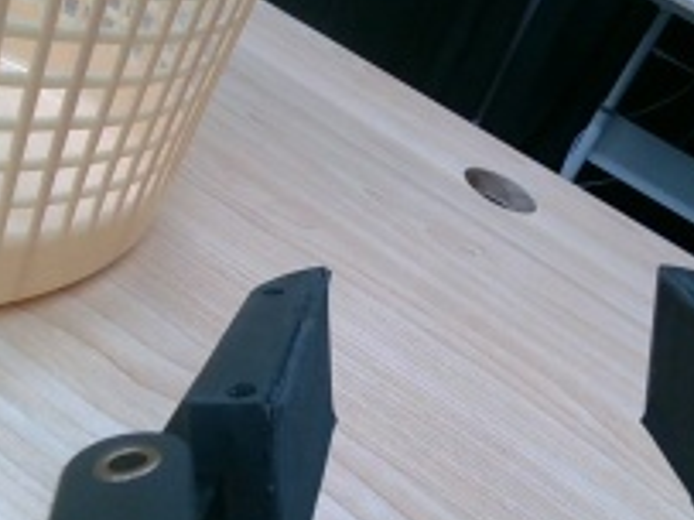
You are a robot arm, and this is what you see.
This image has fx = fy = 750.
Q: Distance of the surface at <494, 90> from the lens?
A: about 219 centimeters
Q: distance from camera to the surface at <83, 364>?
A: about 22 centimeters
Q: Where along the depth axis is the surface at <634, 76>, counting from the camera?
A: about 191 centimeters
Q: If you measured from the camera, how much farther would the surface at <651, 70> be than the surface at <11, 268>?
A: about 169 centimeters
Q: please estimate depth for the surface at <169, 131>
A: about 23 centimeters
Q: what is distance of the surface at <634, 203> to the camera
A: about 210 centimeters
